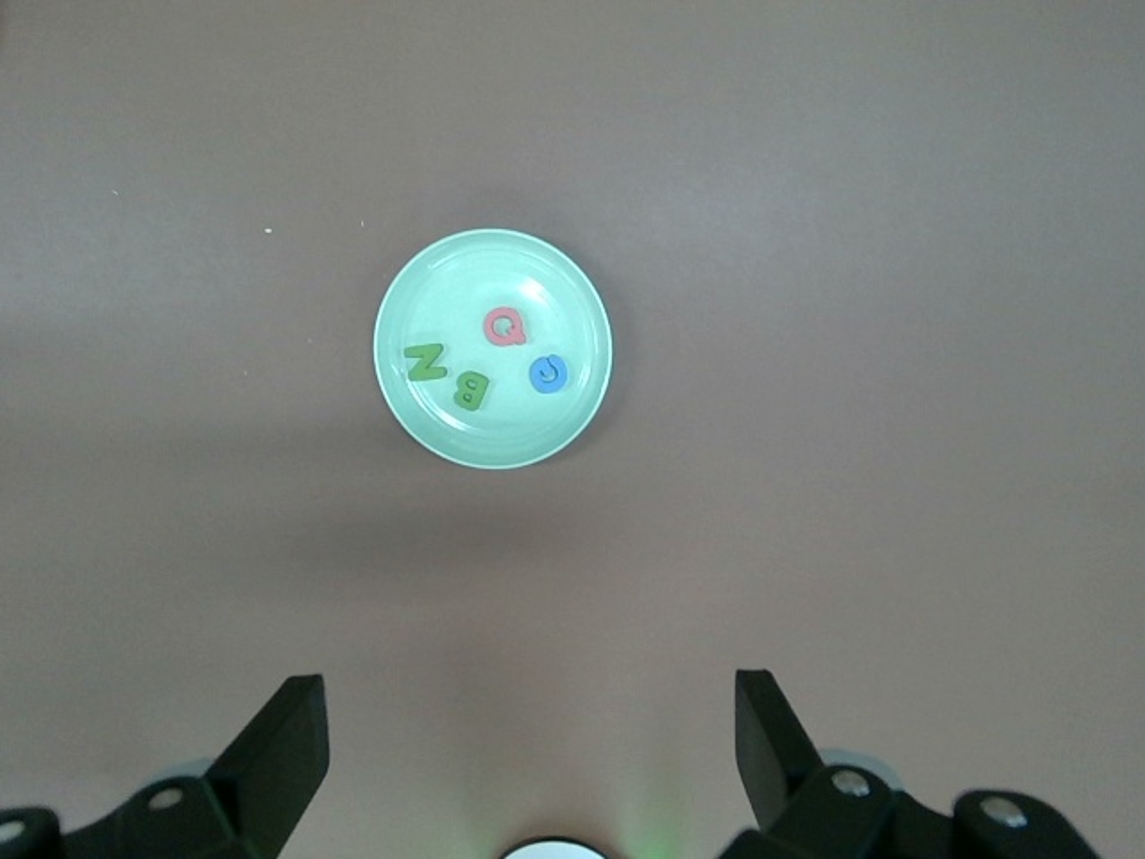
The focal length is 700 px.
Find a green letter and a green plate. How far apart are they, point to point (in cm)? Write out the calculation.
Green letter: pixel (426, 353), depth ≈ 59.5 cm
Green plate: pixel (491, 331), depth ≈ 59.1 cm
Difference in the image plane ≈ 5.9 cm
Depth difference = 59.5 - 59.1 = 0.4 cm
Total distance = sqrt(difference in the image plane^2 + depth difference^2) = sqrt(5.9^2 + 0.4^2) = 5.9 cm
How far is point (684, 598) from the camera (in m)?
0.631
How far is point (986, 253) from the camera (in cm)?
56.8
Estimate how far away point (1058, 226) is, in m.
0.561
